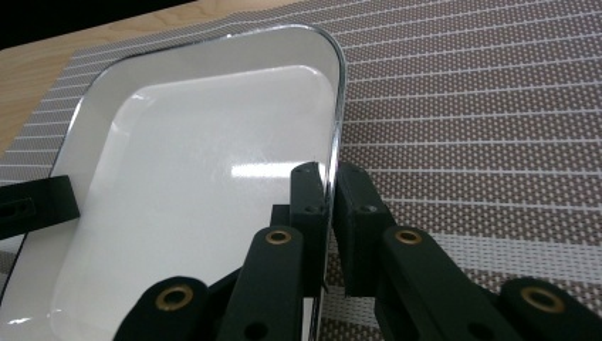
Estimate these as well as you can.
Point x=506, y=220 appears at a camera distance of 103 millimeters.
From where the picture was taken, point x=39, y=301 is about 143 millimeters away.
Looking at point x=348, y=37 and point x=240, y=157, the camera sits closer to point x=240, y=157.
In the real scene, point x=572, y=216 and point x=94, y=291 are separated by 192 millimeters, point to point.
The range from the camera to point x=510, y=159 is 112 millimeters.
